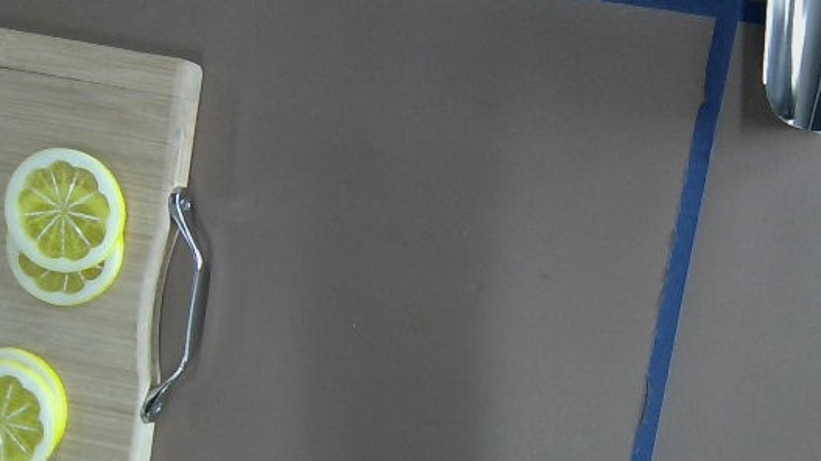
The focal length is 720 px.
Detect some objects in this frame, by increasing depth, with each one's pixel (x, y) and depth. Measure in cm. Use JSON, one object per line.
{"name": "yellow lemon slice", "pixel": [64, 209], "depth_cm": 34.3}
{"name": "yellow lemon slice", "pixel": [50, 287], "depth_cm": 35.1}
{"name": "yellow lemon slice", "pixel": [25, 358], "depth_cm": 35.5}

